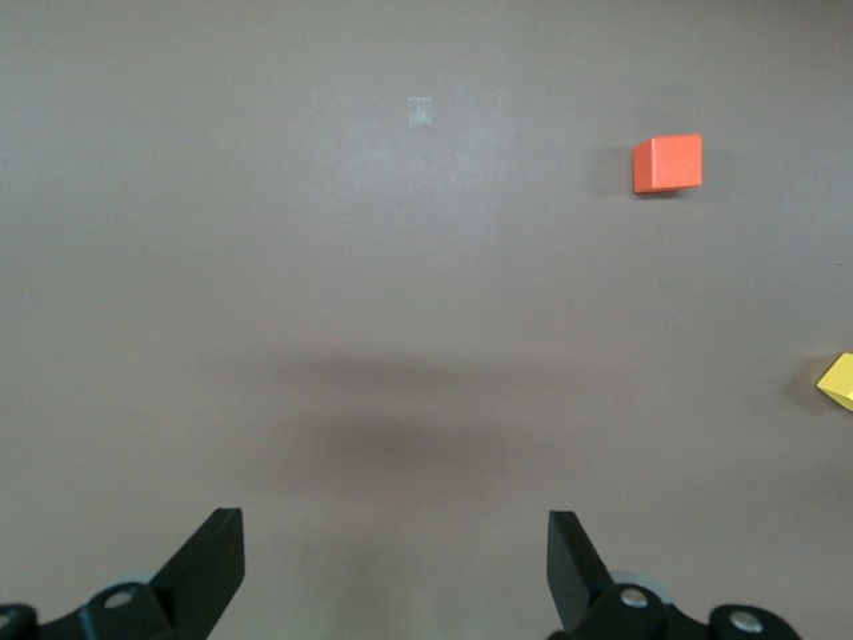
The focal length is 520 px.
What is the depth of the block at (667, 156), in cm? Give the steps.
True size ≈ 5.3 cm
Endpoints: (667, 136), (669, 191)
Size in the image = √((669 − 667)² + (191 − 136)²) = 55 px
Depth = focal length × true size / size in the image = 520 × 5.3 / 55 = 50.1 cm
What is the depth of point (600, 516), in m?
0.61
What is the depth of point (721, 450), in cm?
59.9
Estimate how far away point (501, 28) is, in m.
0.53
